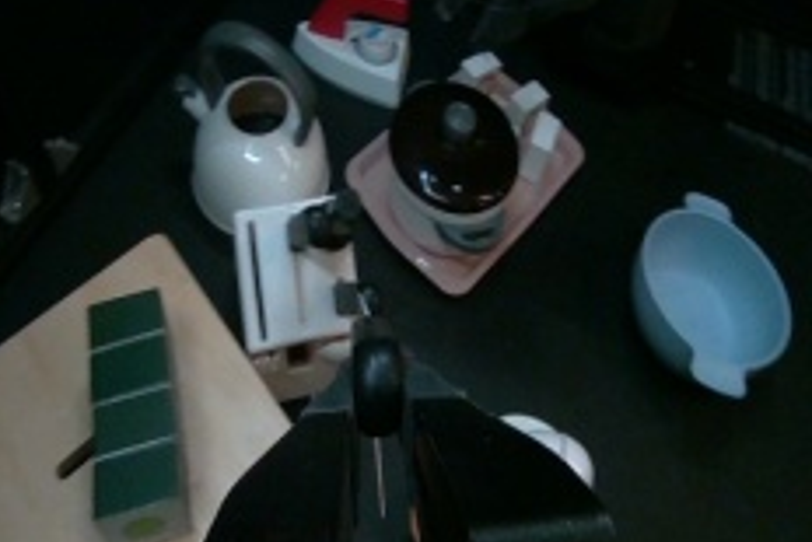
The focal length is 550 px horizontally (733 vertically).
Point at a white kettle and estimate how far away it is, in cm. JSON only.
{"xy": [250, 148], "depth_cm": 45.2}
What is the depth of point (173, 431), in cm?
25.6
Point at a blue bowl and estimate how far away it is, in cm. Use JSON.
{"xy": [708, 291], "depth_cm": 49.7}
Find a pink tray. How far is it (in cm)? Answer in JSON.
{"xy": [551, 183], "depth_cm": 54.6}
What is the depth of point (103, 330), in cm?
27.8
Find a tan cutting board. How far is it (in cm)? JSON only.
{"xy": [40, 498], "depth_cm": 26.9}
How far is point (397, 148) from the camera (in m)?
0.46
